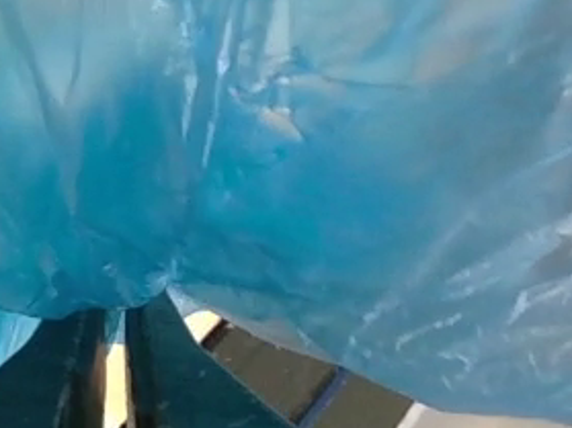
what is distance of the spot at (42, 338) to the camera
Answer: 10.8 centimeters.
Depth difference? the spot at (314, 408) vs. the spot at (97, 297).
Answer: The gap is 19.5 centimeters.
Along the viewing direction, how far away is the spot at (37, 214)?
Answer: Approximately 15.0 centimeters.
how far between the spot at (97, 297) and the spot at (314, 408)
Answer: Around 20.7 centimeters, point to point.
Can you measure the spot at (42, 338) to the spot at (37, 214)?
Answer: approx 4.7 centimeters
